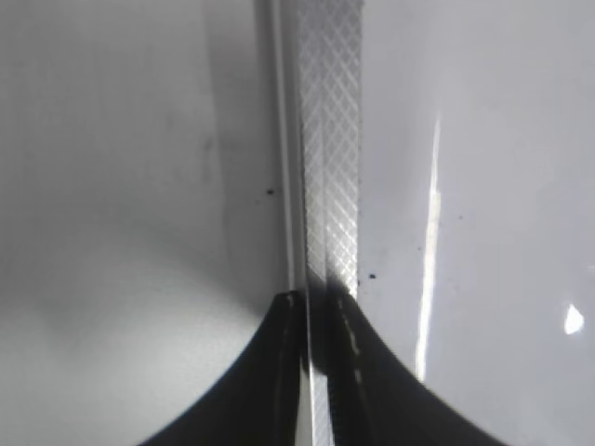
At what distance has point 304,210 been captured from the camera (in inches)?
4.32

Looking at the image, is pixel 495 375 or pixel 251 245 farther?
pixel 495 375

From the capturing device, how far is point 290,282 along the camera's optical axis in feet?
0.408

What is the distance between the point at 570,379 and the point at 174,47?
170mm

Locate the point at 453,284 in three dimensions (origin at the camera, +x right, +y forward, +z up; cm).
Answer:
(4.6, 13.7, -2.3)

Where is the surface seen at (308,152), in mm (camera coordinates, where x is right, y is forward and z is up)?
(2, 105, 13)

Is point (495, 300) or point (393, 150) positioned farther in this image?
point (495, 300)

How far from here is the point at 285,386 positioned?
8.1 centimetres

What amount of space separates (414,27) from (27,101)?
0.282 feet

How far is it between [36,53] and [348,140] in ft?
0.220

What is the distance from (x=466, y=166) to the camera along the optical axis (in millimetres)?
125

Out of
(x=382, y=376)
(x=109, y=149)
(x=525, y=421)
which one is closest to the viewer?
(x=382, y=376)

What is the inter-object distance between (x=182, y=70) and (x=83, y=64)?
2.0 centimetres

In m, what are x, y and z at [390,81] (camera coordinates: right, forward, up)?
(0.022, 0.111, 0.031)

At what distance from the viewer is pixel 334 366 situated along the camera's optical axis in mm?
101

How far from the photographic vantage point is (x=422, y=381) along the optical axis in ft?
0.493

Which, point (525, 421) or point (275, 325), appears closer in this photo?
point (275, 325)

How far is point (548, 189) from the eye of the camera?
0.439 feet

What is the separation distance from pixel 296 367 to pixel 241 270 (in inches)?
1.20

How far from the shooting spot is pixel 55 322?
0.111m

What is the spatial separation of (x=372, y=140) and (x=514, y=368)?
0.099 meters

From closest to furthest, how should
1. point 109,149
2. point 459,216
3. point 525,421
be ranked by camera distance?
point 109,149 < point 459,216 < point 525,421

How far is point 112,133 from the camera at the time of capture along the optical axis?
10.0 centimetres
